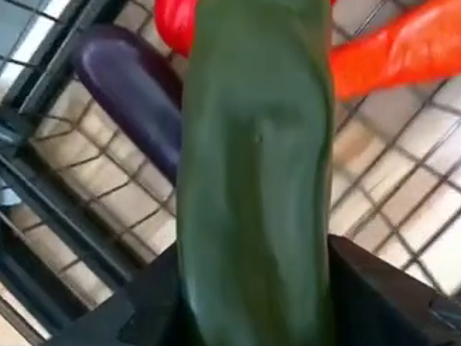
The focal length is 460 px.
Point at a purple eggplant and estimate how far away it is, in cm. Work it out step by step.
Pixel: (127, 76)
Opposite edges: (115, 120), (172, 69)
Size in pixels = √((172 - 115)² + (120 - 69)²) = 76 px
Physical size ≈ 4.0 cm
Distance = focal length × physical size / size in pixels = 460 × 4.0 / 76 = 24.2 cm
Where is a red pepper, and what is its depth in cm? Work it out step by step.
Pixel: (448, 37)
Opposite edges: (414, 10), (434, 79)
Size in pixels = √((434 - 414)² + (79 - 10)²) = 72 px
Physical size ≈ 3.2 cm
Distance = focal length × physical size / size in pixels = 460 × 3.2 / 72 = 20.4 cm
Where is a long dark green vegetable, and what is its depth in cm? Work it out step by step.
Pixel: (256, 93)
Opposite edges: (179, 194), (329, 187)
Size in pixels = √((329 - 179)² + (194 - 187)²) = 150 px
Physical size ≈ 2.7 cm
Distance = focal length × physical size / size in pixels = 460 × 2.7 / 150 = 8.3 cm
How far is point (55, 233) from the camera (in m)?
0.281
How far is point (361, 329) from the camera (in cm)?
8.1
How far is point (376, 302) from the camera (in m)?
0.075
